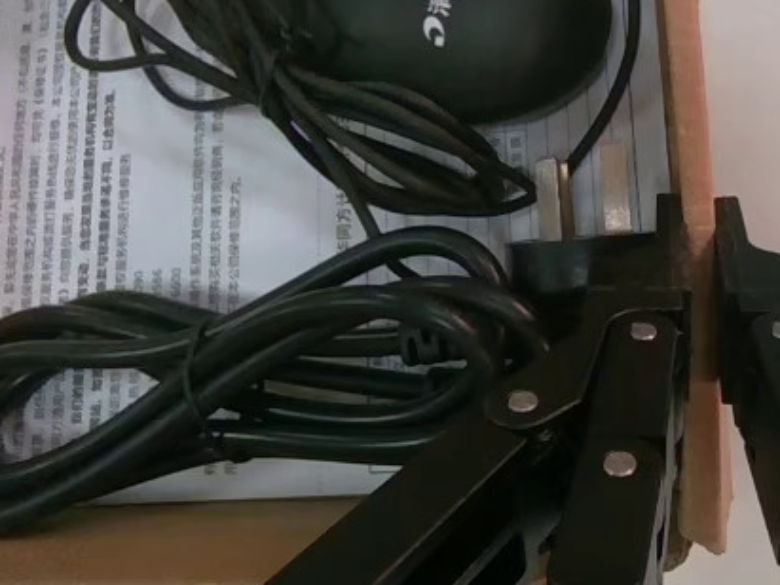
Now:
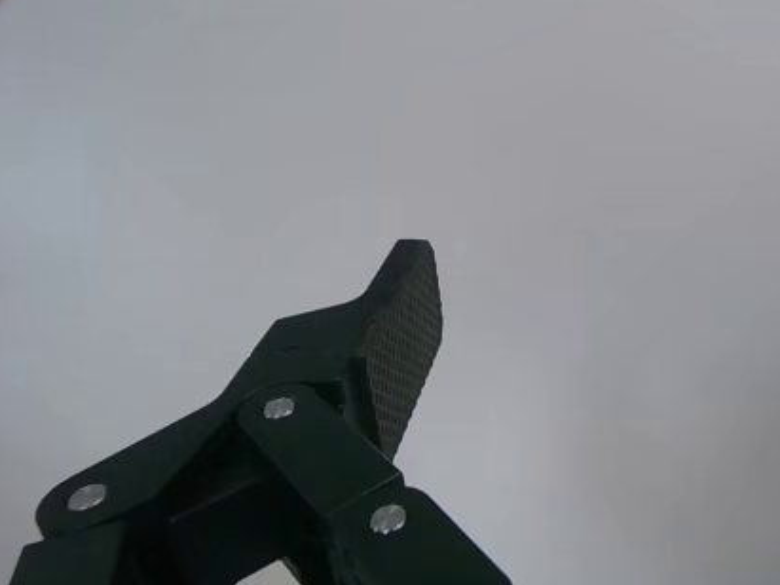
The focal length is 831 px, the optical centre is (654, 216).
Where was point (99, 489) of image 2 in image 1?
on the gripper
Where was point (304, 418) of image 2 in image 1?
on the gripper
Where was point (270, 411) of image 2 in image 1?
on the gripper
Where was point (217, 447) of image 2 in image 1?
on the gripper
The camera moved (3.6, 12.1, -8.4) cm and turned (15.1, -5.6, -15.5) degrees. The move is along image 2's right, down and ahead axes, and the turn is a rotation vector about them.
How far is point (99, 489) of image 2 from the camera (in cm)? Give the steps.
Match in image 1: it moves with the camera, so can't triangulate
Depth by eye ≈ 8.9 cm
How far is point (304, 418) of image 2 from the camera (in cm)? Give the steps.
Match in image 1: it moves with the camera, so can't triangulate
Depth by eye ≈ 9.5 cm
